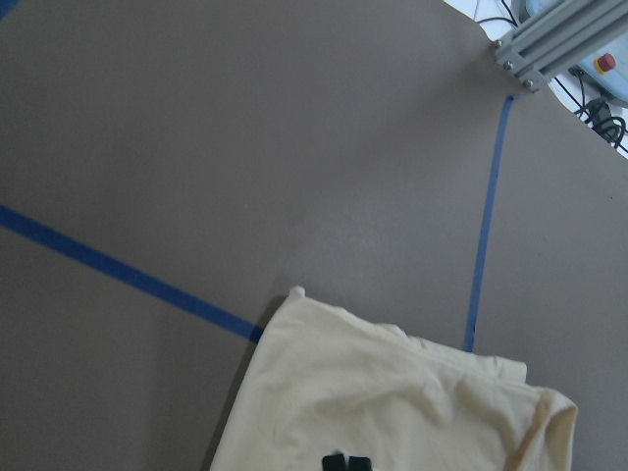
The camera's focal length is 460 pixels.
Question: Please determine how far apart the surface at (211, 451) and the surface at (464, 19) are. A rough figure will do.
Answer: Around 19 inches.

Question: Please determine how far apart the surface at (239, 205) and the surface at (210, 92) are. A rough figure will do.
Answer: Around 3 inches.

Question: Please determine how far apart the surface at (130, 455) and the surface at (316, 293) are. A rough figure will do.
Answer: Around 6 inches.

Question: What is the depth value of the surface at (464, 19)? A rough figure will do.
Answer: Around 20 inches.

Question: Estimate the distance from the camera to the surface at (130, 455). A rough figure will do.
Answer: Around 10 inches.

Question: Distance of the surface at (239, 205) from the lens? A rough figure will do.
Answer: Around 12 inches.

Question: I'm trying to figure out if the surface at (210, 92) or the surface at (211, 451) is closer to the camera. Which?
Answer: The surface at (211, 451).

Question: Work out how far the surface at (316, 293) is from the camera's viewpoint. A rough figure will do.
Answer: Around 13 inches.

